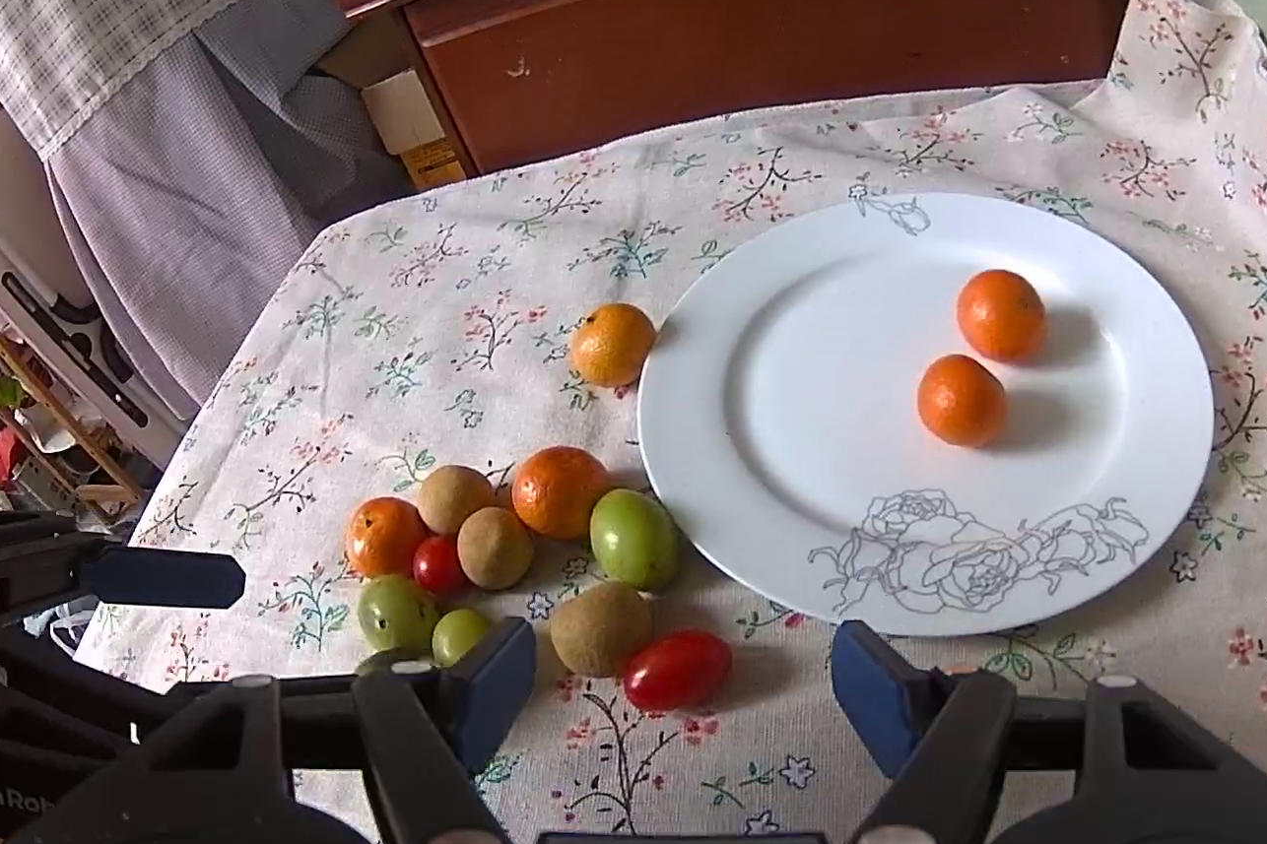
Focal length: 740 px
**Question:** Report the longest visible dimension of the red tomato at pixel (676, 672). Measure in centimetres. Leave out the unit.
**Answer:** 3.1

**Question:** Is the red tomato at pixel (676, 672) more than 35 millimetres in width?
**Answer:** no

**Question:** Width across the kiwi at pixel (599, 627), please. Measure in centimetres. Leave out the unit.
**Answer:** 3.0

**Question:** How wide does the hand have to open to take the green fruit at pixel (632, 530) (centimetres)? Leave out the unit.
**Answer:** 2.7

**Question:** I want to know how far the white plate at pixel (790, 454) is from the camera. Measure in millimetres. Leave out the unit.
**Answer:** 243

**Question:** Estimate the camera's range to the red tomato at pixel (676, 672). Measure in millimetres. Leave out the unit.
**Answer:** 192

